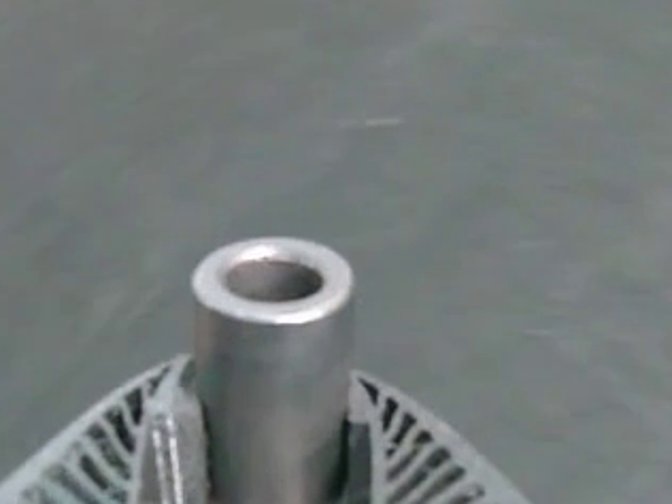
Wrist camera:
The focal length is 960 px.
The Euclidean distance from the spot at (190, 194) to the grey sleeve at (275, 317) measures 16.4 cm.
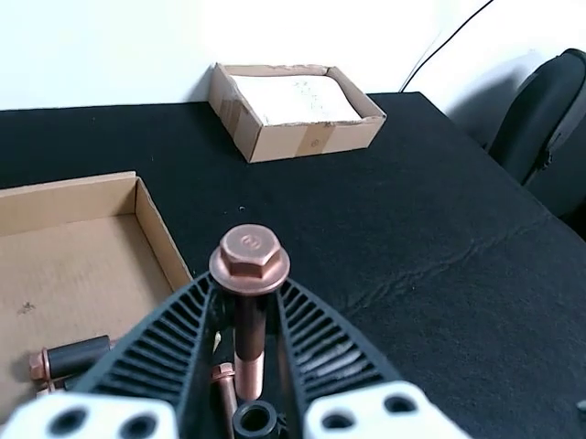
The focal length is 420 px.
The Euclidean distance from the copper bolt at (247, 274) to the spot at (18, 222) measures 23.7 cm.
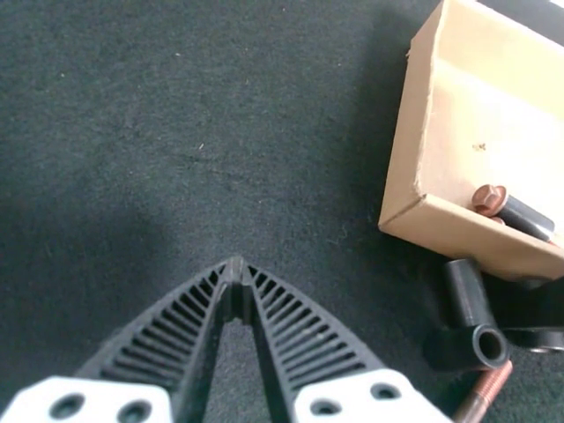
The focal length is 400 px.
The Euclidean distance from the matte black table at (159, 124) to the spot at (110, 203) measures 4.6 cm.
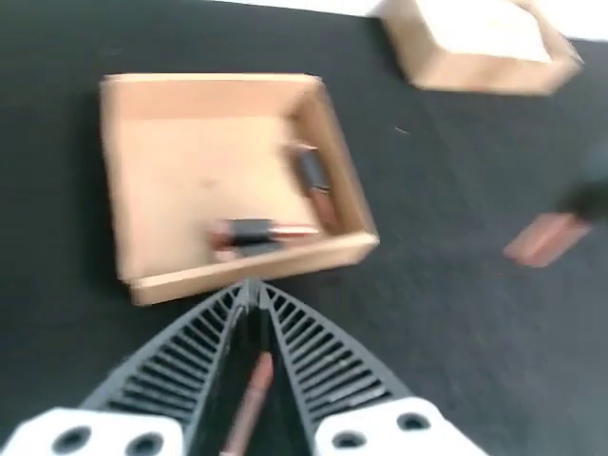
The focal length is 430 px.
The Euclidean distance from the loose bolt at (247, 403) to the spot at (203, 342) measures 16.8 cm.
